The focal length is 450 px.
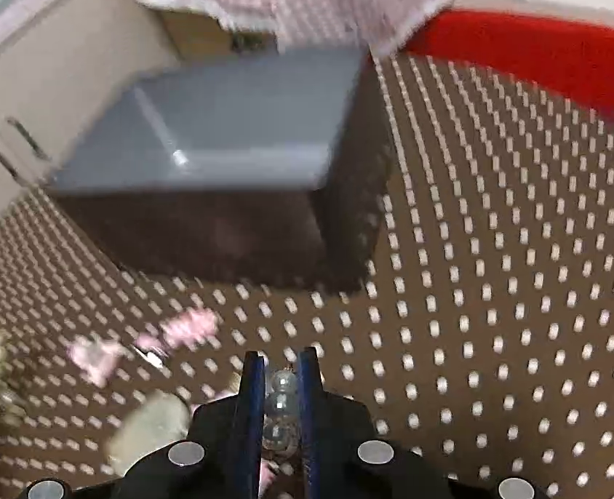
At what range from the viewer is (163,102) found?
0.820 feet

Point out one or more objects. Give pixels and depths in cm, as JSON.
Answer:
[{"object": "grey box", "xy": [228, 155], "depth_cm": 27.4}]

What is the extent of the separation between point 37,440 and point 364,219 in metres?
0.195

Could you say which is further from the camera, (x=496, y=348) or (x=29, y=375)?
(x=29, y=375)

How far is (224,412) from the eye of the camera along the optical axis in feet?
0.294

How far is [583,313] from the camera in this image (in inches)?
6.20

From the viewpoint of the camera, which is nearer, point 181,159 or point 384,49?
point 181,159

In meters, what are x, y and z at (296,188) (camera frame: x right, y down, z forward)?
(-0.003, -0.020, 0.145)

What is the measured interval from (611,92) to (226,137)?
1186mm

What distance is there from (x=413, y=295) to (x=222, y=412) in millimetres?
116

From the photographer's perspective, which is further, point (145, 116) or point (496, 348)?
point (145, 116)

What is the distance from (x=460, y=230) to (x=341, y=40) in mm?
695

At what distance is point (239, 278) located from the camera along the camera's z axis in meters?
0.208

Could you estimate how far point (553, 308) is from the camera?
0.534 ft

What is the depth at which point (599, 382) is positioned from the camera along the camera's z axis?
140 mm

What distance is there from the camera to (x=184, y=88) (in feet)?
0.780

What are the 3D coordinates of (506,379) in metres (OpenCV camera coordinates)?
(0.076, 0.048, 0.153)

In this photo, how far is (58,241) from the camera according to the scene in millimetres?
280
